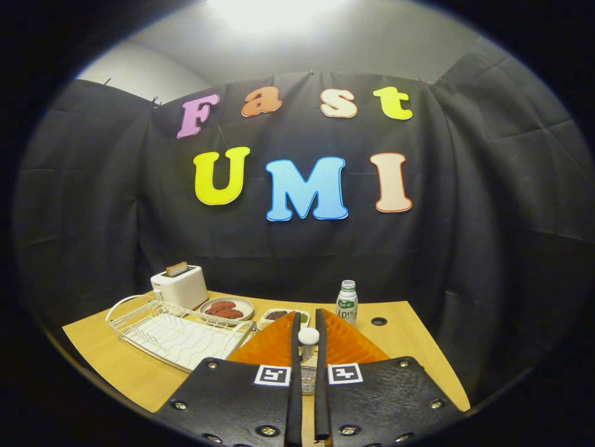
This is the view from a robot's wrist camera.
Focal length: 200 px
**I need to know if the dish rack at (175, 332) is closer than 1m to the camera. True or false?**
True

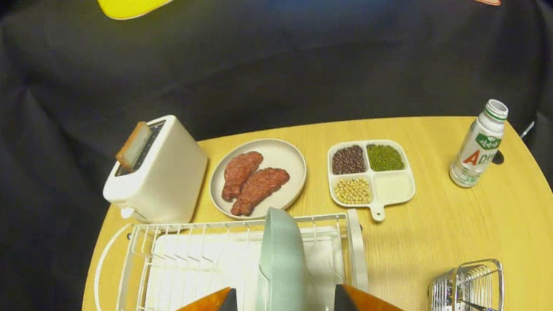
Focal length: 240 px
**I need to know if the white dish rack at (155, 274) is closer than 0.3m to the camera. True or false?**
False

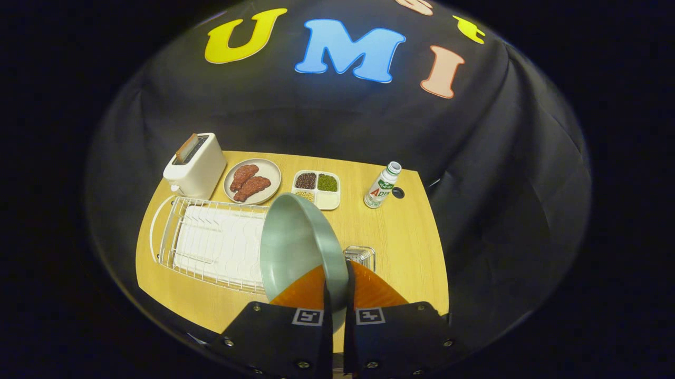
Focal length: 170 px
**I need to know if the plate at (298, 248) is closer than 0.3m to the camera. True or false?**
True

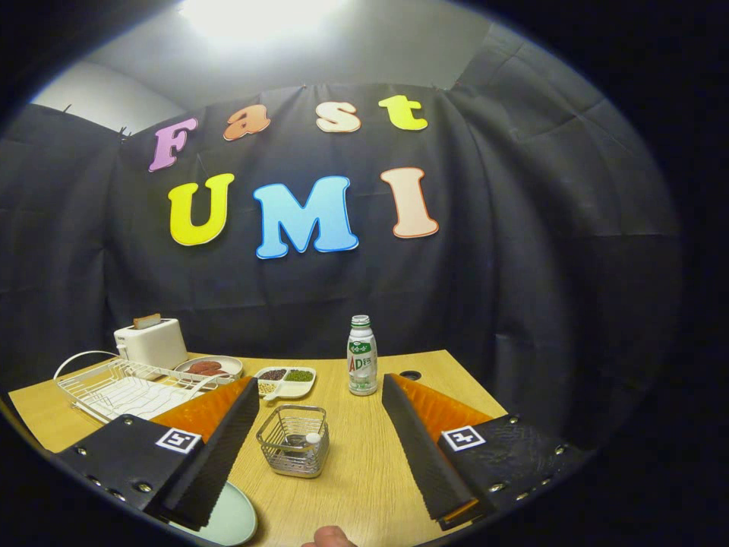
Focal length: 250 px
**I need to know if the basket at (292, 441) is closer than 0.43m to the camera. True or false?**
True

